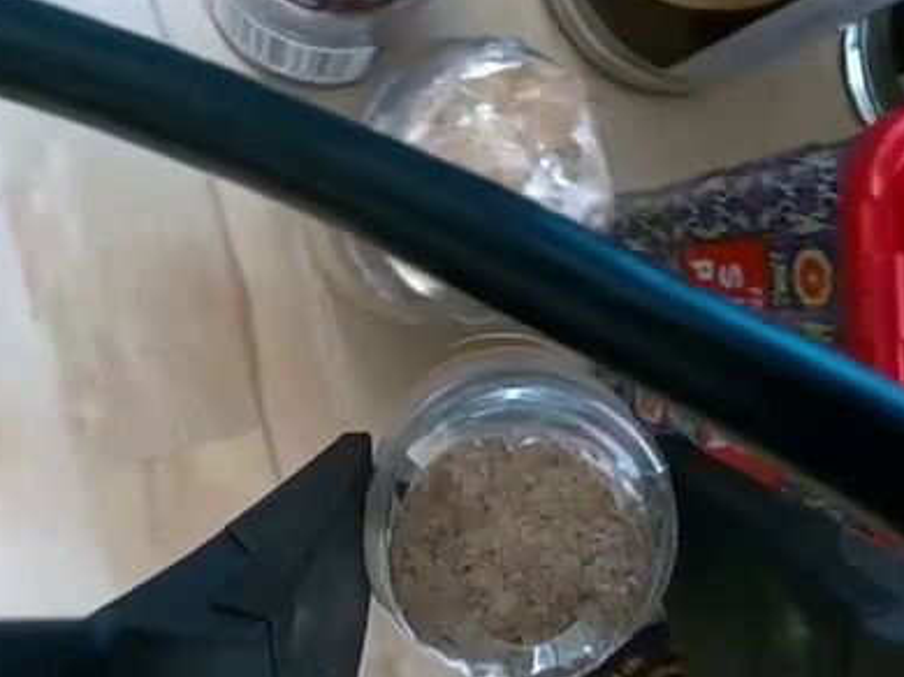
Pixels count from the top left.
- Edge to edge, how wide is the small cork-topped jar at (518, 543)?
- Roughly 1.5 in.
